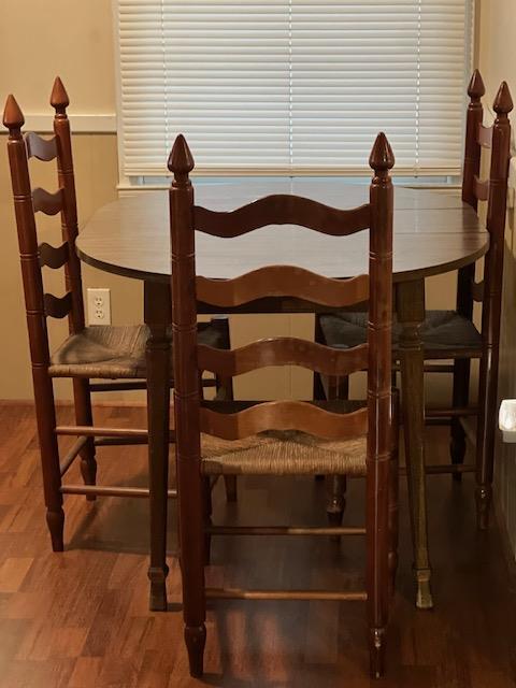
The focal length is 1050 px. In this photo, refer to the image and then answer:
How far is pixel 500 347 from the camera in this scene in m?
2.77

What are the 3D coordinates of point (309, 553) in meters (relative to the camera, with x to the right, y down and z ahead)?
(0.13, 0.52, 2.63)

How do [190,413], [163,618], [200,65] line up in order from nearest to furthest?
[190,413]
[163,618]
[200,65]

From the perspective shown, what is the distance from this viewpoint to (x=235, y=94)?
3.28 metres

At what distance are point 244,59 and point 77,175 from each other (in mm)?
643

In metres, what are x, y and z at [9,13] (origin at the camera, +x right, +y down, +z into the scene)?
(-0.77, -1.02, 3.24)

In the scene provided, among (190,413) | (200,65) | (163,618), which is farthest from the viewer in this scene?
(200,65)

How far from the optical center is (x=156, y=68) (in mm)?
3260

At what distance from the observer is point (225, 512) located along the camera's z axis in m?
2.84

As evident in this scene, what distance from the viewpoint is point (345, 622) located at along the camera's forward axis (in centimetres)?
234

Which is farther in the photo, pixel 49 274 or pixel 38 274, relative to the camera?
pixel 49 274

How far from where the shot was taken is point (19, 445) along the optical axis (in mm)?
3305

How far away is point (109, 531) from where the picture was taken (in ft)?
9.07

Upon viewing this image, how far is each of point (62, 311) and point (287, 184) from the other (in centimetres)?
80

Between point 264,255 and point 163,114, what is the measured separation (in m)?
1.14

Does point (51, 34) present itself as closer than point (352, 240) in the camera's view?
No

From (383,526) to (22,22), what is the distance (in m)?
2.04

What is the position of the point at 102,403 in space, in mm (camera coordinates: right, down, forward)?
(-534, 205, 3615)

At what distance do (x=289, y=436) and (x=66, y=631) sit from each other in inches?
26.5

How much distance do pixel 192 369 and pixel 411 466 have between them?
2.10 feet

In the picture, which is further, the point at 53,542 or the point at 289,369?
the point at 289,369

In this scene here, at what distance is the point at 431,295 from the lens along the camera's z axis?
3.39 meters

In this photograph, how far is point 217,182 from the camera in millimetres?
3396
